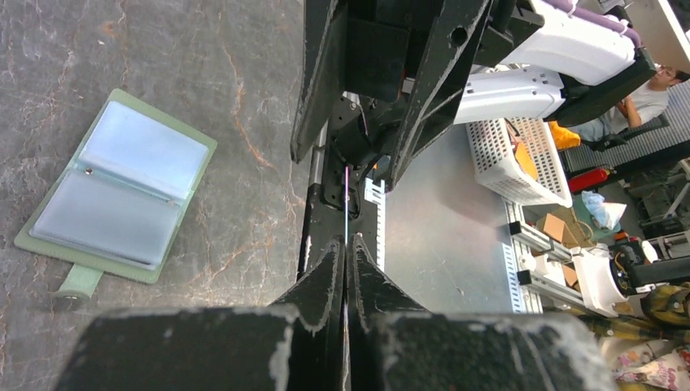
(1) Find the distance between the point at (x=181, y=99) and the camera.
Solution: Roughly 398 millimeters.
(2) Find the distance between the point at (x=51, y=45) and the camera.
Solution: Roughly 332 millimeters.
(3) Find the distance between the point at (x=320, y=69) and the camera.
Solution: Roughly 181 millimeters.
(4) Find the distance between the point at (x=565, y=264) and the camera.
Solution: Roughly 891 millimeters.
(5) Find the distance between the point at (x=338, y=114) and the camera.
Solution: Roughly 540 millimeters.
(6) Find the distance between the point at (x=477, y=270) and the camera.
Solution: Roughly 646 millimeters.
